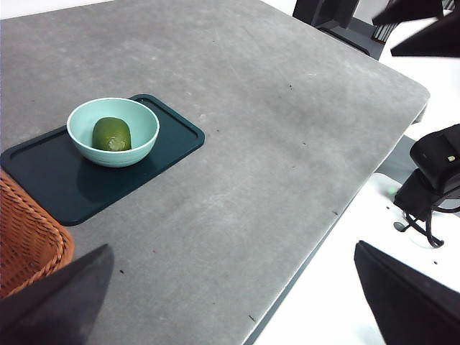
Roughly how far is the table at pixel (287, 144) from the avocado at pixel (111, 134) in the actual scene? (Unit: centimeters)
30.4
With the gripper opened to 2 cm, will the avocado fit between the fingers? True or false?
False
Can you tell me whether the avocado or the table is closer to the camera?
avocado
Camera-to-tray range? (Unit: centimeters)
44.3
